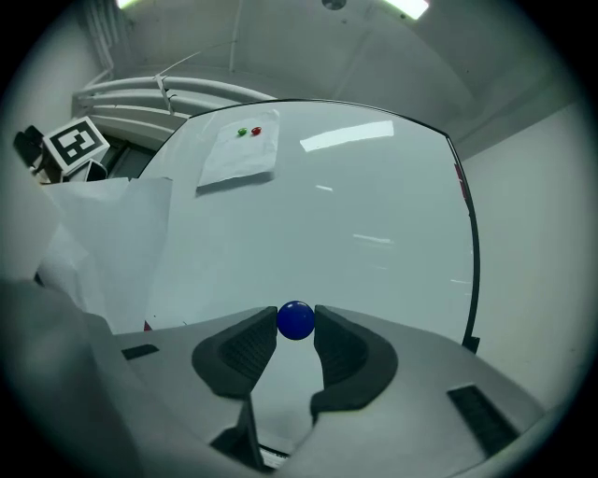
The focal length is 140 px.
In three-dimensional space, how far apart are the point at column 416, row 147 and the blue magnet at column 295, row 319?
0.448 m or so.
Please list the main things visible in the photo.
Whiteboard, paper, magnets, gripper, pipes, ceiling lights, marker tag.
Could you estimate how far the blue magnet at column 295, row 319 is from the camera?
Approximately 0.099 m.
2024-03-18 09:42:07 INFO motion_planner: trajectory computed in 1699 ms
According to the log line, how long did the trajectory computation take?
1699 ms
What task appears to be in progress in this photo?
A gripper appears to be handling a small round object at a whiteboard.
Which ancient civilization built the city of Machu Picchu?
Machu Picchu was built by the Inca civilization.
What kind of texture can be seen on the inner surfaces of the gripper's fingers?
The inner surfaces of the fingers have a ribbed texture.
